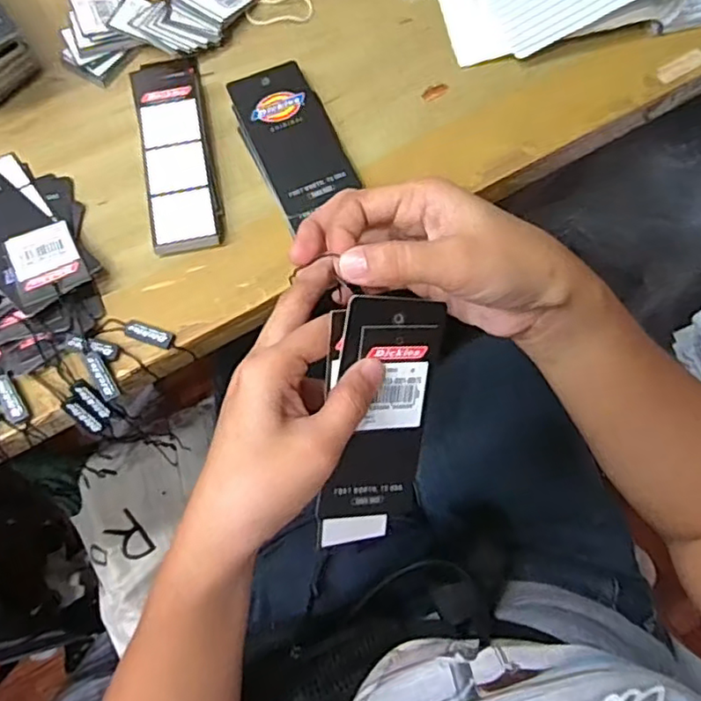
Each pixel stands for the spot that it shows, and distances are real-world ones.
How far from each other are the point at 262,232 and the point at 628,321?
211 mm

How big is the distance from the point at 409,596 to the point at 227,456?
25.6 centimetres

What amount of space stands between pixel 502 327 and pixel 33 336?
0.251 m

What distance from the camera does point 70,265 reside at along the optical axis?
350 millimetres

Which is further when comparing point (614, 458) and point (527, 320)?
point (614, 458)

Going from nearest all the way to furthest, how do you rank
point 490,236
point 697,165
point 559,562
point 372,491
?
point 490,236
point 372,491
point 559,562
point 697,165

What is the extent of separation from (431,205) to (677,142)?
0.758 metres

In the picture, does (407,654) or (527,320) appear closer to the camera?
(527,320)

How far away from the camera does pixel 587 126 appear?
39.3cm

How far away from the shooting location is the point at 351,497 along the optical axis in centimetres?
29.7

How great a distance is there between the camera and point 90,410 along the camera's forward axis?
0.338 m

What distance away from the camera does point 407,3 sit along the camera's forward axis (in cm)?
42.9

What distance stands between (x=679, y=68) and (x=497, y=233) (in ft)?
0.843

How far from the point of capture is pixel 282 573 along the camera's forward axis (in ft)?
1.550

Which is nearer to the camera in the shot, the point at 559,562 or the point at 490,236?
the point at 490,236

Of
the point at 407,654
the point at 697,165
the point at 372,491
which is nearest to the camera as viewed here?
the point at 372,491

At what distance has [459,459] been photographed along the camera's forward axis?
1.722 feet

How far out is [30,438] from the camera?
340 mm

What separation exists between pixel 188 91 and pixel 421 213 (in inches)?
8.15

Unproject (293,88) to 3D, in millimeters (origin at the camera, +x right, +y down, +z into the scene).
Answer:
(-37, -169, 397)

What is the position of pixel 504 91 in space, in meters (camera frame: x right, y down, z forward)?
(0.101, -0.170, 0.405)

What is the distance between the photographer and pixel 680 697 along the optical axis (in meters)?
0.244

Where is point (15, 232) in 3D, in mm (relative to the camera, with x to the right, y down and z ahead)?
(-196, -69, 362)
